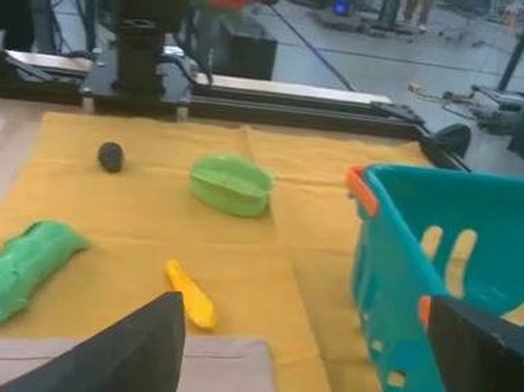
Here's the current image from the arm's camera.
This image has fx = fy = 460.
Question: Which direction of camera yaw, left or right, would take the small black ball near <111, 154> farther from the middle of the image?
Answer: right

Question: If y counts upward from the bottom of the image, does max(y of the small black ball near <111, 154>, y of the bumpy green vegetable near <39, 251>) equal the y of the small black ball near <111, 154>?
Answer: yes

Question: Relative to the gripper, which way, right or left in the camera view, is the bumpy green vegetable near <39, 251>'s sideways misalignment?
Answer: left

